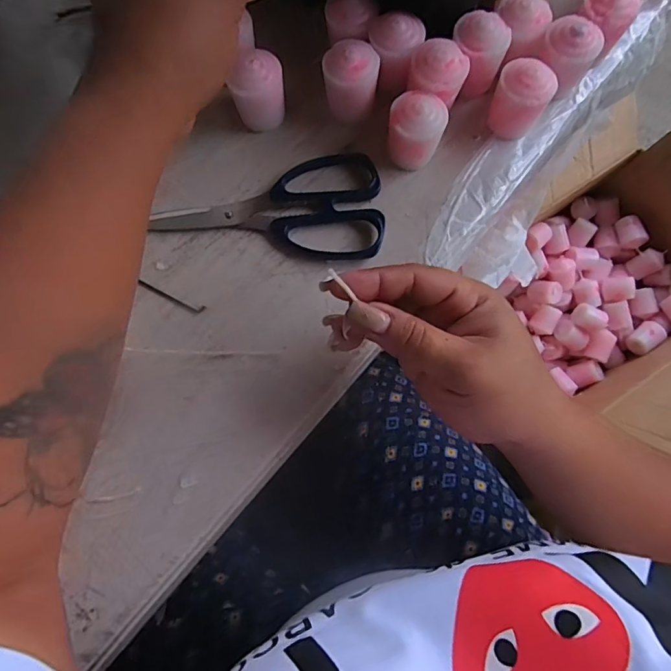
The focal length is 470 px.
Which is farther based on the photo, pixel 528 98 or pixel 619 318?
pixel 619 318

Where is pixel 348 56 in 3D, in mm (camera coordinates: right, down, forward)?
(9, -183, 306)

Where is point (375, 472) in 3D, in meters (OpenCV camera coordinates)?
(0.038, 0.127, 0.432)

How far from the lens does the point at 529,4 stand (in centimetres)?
31.9

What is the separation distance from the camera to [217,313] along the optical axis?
310 millimetres

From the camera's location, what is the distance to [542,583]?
20.5cm

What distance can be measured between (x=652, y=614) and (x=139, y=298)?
1.033ft

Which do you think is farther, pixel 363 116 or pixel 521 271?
pixel 521 271

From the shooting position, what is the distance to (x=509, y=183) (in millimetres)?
337

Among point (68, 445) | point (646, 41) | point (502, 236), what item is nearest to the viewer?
point (68, 445)

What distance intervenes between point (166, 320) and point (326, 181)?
0.147 m

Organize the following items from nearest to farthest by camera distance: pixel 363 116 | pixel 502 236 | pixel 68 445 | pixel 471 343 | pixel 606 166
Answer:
pixel 68 445 → pixel 471 343 → pixel 363 116 → pixel 502 236 → pixel 606 166

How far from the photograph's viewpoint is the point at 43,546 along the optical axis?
184mm

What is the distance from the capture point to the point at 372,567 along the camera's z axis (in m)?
0.382

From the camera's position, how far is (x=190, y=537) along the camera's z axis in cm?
27.9

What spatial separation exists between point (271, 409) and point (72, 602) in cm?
15.6

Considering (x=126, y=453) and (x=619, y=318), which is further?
(x=619, y=318)

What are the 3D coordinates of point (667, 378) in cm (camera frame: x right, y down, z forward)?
(41.9, 5.4, 58.9)

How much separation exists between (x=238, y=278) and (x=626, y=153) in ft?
2.139

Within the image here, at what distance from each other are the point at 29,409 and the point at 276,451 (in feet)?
0.485

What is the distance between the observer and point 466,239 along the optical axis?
1.080 feet

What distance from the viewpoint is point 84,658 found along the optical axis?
0.262 m

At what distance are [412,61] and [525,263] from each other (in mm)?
316
